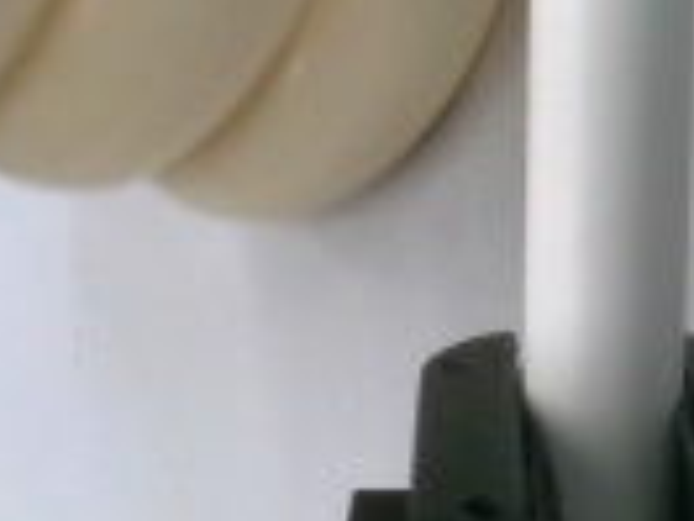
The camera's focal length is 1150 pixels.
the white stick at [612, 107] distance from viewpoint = 7.9 cm
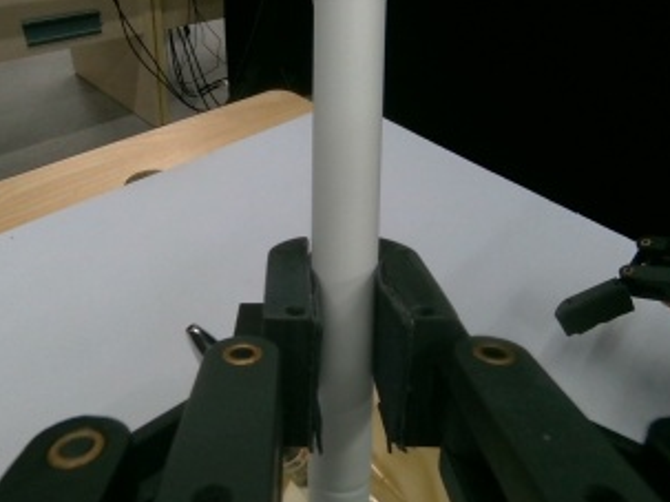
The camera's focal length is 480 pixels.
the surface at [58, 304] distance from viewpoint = 28.5 cm
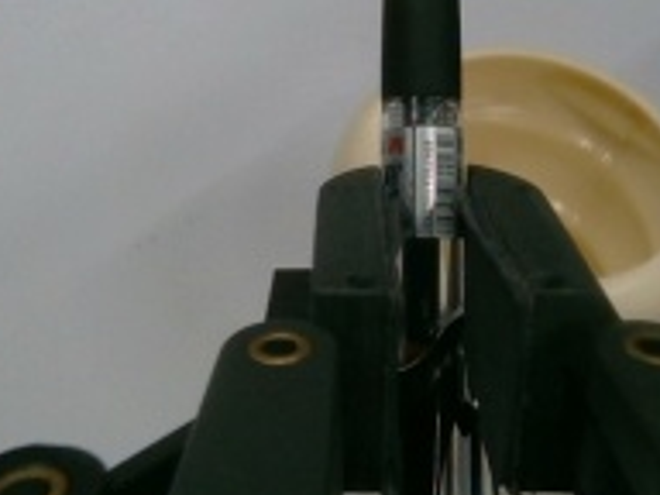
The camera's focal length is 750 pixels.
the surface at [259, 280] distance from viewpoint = 28.1 cm
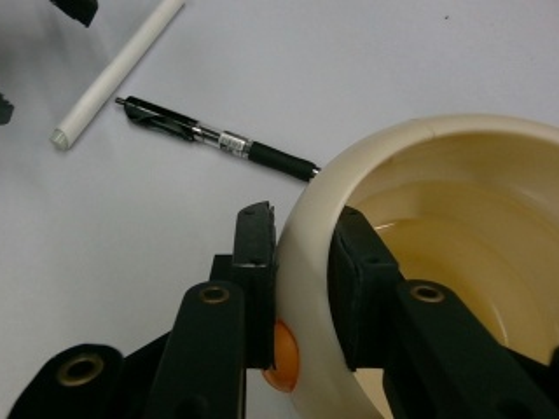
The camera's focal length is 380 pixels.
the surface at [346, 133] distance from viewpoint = 23.6 cm
